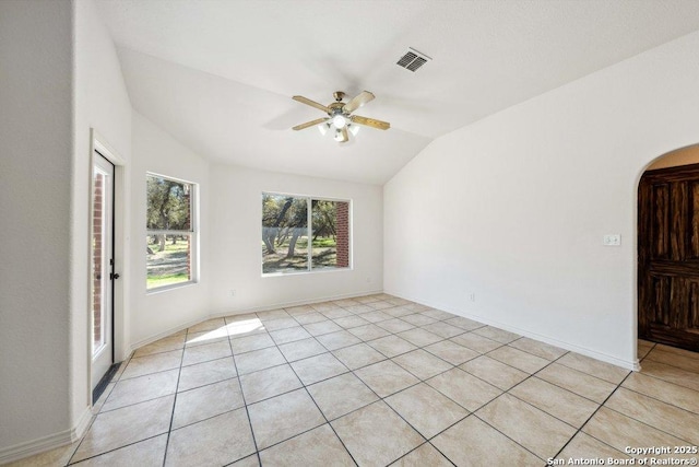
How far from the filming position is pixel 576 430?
1.85 meters

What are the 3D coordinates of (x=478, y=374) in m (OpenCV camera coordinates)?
(1.30, 1.42, 2.60)

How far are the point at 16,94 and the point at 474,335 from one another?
492 cm

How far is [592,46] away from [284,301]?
213 inches

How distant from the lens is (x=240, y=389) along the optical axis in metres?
2.38

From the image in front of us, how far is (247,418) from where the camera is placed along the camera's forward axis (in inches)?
78.7

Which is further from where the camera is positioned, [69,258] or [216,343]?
[216,343]

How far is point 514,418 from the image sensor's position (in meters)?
1.97

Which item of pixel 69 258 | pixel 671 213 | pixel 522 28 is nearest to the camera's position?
pixel 69 258

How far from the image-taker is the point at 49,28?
1.74 meters

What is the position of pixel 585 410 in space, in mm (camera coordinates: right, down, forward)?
(1875, 1403, 2049)

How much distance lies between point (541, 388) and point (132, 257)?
461cm

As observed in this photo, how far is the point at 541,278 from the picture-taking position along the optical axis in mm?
3373

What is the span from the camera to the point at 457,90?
322 cm

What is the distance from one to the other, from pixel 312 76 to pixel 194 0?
1.16 meters

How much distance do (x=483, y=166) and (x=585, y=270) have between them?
1899 mm

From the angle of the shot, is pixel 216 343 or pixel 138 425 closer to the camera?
pixel 138 425

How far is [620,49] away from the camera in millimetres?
2537

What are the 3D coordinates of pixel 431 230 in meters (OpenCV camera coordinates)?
(1.57, -0.06, 4.91)

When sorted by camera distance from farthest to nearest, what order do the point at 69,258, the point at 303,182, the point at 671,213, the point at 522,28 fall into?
the point at 303,182
the point at 671,213
the point at 522,28
the point at 69,258

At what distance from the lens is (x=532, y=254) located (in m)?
3.46

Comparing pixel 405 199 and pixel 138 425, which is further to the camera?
pixel 405 199

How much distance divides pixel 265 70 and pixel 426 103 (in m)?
2.07
